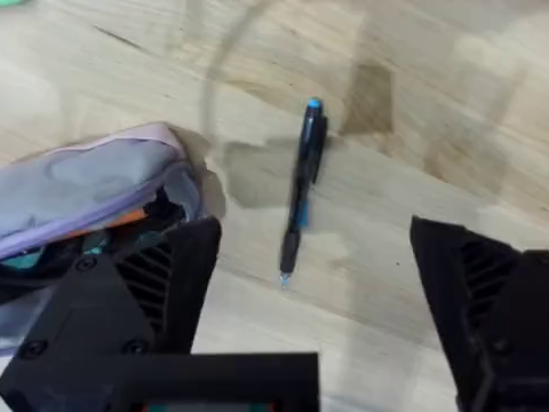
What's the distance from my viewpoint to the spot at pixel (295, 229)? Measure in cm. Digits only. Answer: 30.5
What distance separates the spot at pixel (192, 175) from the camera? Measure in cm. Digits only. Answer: 28.8
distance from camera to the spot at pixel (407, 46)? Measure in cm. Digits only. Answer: 25.3
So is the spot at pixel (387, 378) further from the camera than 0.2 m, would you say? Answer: Yes.
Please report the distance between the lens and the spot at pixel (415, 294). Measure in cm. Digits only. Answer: 32.6
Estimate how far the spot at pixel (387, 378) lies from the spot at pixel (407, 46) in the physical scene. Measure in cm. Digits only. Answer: 27.6
